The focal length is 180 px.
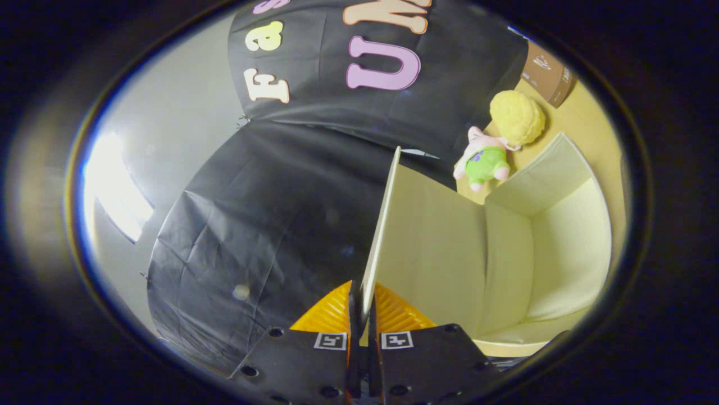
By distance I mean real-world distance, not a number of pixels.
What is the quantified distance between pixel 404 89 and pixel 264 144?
798mm

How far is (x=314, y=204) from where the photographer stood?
0.734 metres

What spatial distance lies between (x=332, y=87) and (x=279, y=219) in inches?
30.91

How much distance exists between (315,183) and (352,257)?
39.6cm

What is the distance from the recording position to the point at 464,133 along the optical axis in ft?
2.530

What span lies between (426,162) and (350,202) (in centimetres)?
54.0

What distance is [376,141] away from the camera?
1.007 metres

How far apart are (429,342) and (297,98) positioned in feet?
3.941

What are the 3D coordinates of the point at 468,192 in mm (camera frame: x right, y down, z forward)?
(430, -84, 675)

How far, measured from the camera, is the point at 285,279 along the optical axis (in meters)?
0.560

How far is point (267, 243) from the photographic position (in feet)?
2.005

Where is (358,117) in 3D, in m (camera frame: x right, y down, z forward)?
(-0.036, -0.581, 0.894)

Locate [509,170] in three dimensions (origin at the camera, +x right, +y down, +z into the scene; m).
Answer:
(0.396, -0.124, 0.378)

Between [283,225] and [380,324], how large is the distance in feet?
2.169

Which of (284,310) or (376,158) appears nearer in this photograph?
(284,310)

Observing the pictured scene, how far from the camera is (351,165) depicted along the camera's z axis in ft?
2.954

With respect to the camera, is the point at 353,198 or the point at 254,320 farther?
the point at 353,198

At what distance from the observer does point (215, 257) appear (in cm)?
53.7

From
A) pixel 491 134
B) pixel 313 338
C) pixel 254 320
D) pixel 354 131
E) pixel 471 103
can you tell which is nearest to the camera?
pixel 313 338

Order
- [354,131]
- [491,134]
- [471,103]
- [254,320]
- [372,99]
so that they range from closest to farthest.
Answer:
[254,320]
[491,134]
[471,103]
[372,99]
[354,131]

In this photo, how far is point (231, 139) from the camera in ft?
2.779

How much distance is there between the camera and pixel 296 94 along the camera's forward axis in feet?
2.650

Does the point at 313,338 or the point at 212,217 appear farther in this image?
the point at 212,217
